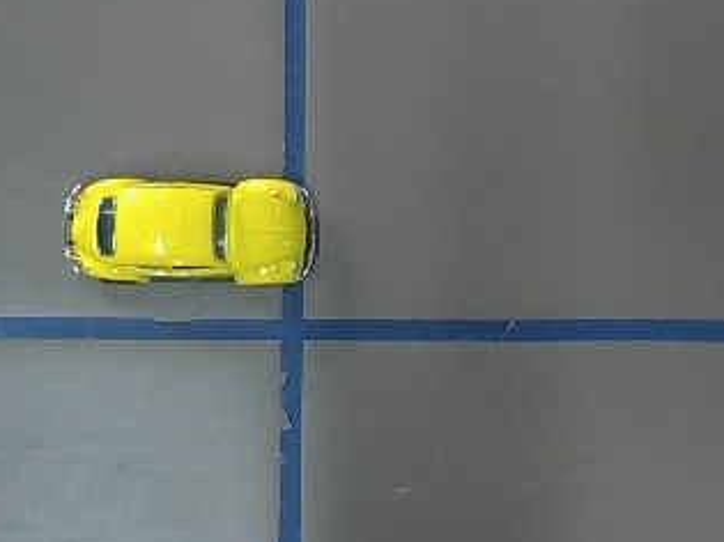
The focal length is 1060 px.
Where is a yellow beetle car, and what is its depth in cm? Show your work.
Pixel: (132, 233)
Opposite edges: (65, 228), (315, 232)
Apparent span = sqrt((315 - 65)**2 + (232 - 228)**2) = 250 px
Physical span ~ 11.1 cm
Distance = focal length * physical span / apparent span = 1060 * 11.1 / 250 = 47.1 cm
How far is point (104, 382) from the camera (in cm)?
49.3
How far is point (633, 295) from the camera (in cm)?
49.2
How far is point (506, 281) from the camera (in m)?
0.492
